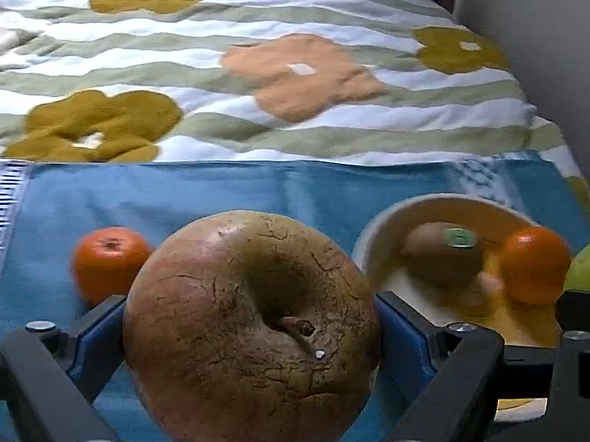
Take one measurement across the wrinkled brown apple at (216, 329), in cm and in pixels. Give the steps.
True size ~ 6.2 cm
Edge pixels: (123, 329), (379, 329)
Apparent size = 379 - 123 = 256 px
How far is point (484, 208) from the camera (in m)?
0.406
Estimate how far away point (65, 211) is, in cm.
40.4
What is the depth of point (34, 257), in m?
0.367
